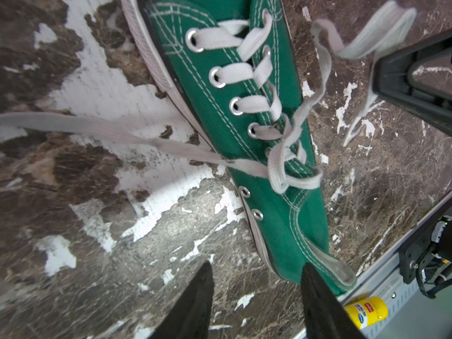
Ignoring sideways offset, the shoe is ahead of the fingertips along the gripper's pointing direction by 4.9 cm.
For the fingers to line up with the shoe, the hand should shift 2.0 cm left.
